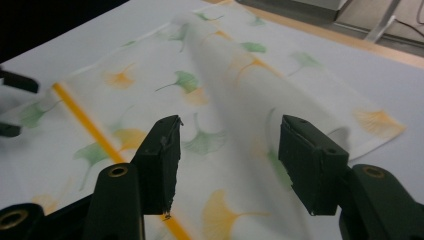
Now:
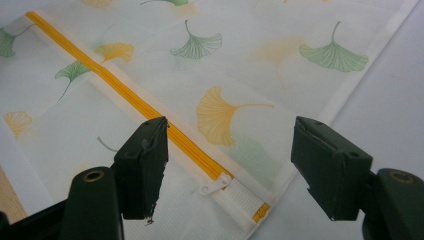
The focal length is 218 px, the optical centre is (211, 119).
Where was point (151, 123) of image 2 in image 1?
on the gripper
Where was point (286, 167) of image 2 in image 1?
out of view
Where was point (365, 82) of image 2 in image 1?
hidden
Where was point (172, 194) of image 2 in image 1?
out of view
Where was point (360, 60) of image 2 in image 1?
hidden
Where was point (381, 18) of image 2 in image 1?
[324, 122]
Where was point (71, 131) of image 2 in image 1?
hidden
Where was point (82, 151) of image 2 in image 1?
out of view
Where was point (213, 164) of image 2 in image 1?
out of view
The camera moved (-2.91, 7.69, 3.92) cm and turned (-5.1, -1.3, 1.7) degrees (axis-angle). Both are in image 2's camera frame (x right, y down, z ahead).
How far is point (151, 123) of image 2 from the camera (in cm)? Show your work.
In image 1: it moves with the camera, so can't triangulate
Estimated depth ~ 9.3 cm
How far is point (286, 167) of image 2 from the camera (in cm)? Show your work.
In image 1: out of view, so can't triangulate
Estimated depth ~ 14.8 cm
